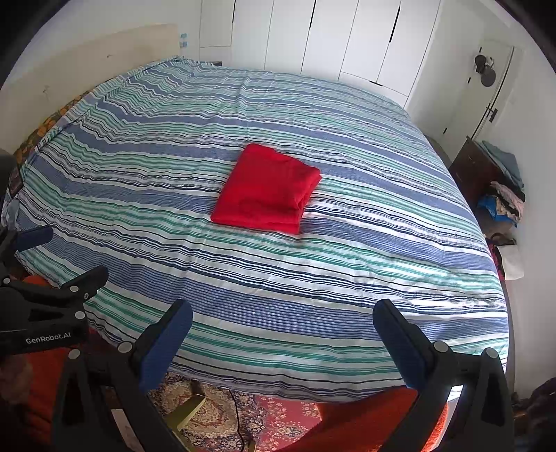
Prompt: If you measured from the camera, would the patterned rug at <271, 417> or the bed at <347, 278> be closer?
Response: The bed, it seems.

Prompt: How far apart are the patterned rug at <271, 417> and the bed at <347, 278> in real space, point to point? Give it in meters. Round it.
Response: Somewhere around 0.57m.

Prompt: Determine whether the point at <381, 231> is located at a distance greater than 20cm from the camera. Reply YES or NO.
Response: YES

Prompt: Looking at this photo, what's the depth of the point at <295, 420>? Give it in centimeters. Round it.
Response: Roughly 52cm.

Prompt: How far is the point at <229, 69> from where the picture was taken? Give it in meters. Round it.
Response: 1.18m.

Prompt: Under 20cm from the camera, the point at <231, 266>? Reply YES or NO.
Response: NO

